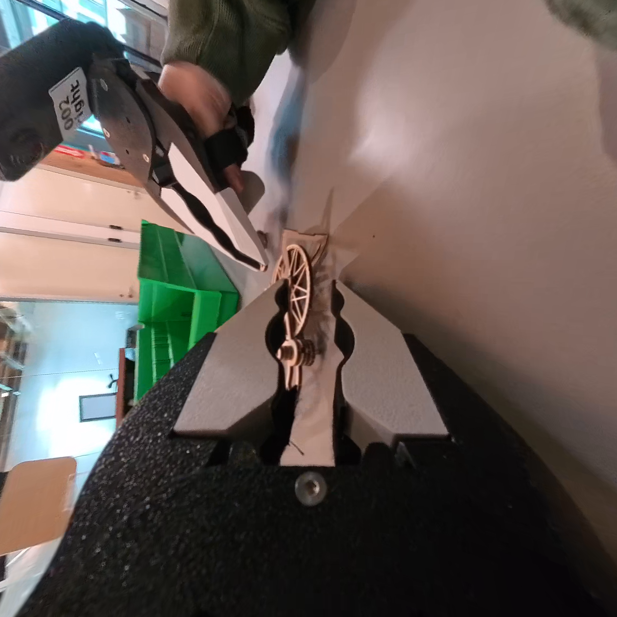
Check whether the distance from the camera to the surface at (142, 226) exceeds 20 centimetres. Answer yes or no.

Yes

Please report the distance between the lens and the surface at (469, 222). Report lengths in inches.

4 inches

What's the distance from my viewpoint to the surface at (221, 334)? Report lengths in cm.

9 centimetres

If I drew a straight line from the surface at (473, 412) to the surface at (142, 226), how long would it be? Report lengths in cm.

50 centimetres

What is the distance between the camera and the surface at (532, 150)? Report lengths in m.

0.08 metres

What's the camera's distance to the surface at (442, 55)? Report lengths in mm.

106 millimetres

